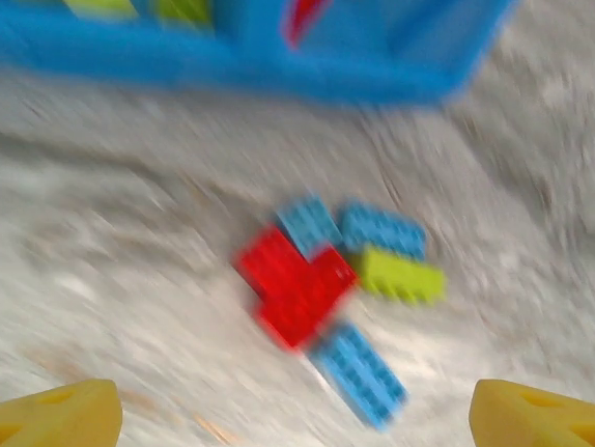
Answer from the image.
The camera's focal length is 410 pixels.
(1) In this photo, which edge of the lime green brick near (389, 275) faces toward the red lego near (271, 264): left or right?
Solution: left
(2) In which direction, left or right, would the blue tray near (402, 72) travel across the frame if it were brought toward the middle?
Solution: left
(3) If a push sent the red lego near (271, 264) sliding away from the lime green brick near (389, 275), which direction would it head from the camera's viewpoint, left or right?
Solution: left
